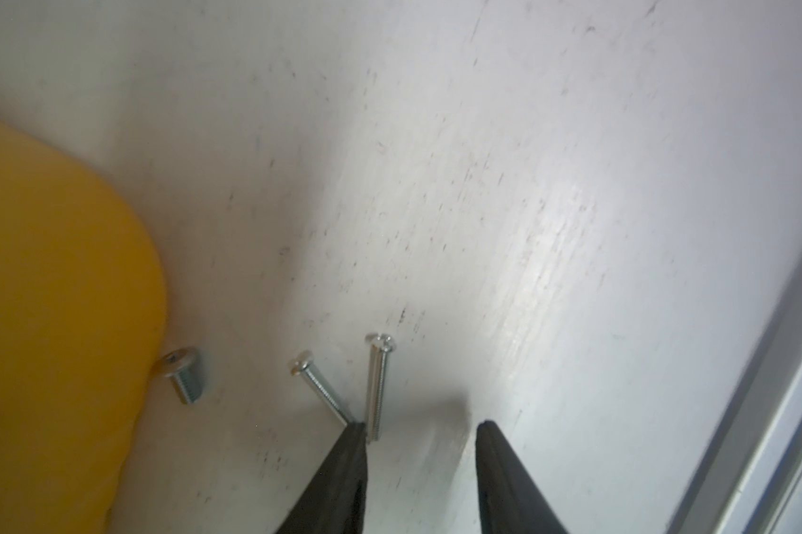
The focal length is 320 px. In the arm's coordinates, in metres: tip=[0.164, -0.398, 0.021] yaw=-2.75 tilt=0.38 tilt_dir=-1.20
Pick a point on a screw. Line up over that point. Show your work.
Screw: at (301, 368)
Going straight down, the gripper lands at: (424, 414)
Offset right in the image ≈ -0.038 m
Offset up in the image ≈ 0.018 m
Image right, in the arm's axes = (cos(yaw), sin(yaw)) = (cos(-2.75), sin(-2.75)) = (-0.924, -0.382)
Image up, in the arm's axes = (-sin(yaw), cos(yaw)) = (0.382, -0.924)
Move = offset right × image right + offset up × image up = -0.038 × (-0.924, -0.382) + 0.018 × (0.382, -0.924) = (0.042, -0.002) m
Target = tip + move = (0.164, -0.398) + (0.042, -0.002) = (0.206, -0.400) m
Length of the move = √(0.042² + (-0.002)²) = 0.042 m
Lined up to begin with (within 0.02 m)? 0.042 ≥ 0.02, so no
